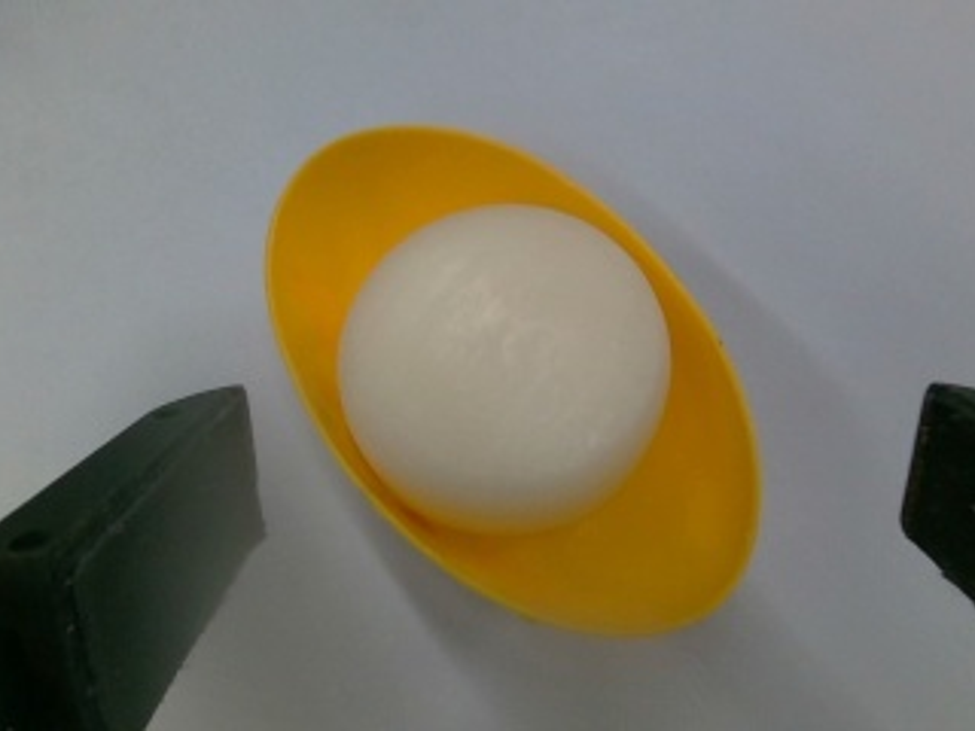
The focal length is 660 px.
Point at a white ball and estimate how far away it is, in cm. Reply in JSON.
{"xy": [507, 342], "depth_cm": 12.3}
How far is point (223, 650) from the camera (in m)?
0.167
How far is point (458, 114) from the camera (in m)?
0.224
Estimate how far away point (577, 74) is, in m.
0.225
